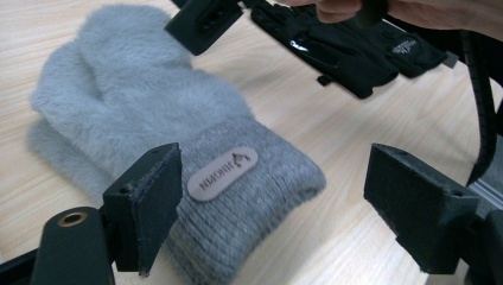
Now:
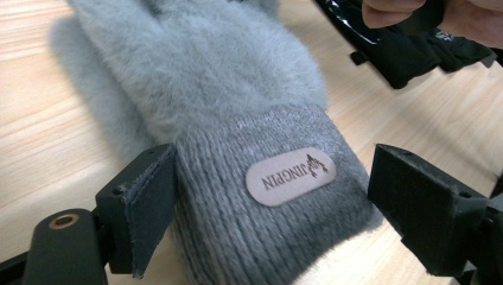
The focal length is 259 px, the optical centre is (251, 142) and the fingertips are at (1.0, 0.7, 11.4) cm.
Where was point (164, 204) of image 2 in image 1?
[169, 203]
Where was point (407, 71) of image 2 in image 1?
[368, 83]
